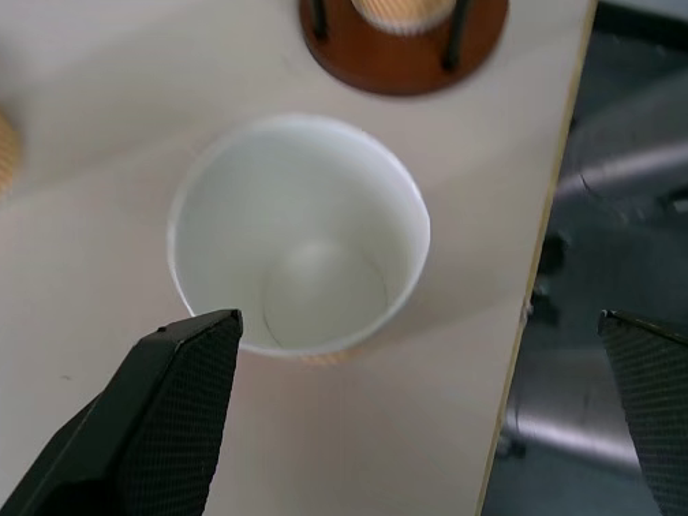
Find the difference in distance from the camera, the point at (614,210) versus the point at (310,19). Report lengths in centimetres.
24.9
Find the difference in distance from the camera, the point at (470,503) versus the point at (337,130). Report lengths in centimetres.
4.9
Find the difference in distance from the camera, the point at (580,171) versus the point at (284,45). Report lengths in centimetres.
22.3
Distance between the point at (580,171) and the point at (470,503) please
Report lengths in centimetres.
38.9
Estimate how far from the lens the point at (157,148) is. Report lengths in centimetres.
27.8
